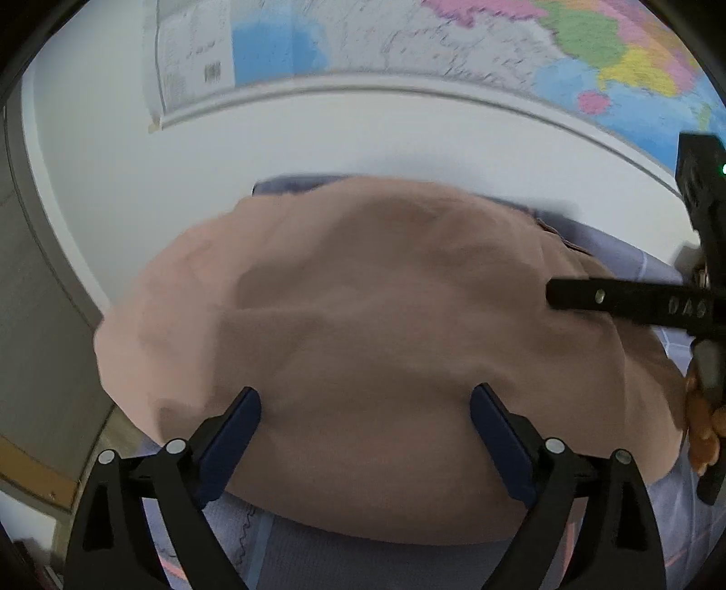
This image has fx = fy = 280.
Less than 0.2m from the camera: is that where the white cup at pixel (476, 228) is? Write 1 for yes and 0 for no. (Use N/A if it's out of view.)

N/A

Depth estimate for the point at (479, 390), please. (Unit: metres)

~0.096m.

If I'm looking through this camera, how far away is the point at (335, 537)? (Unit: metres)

~0.078m.

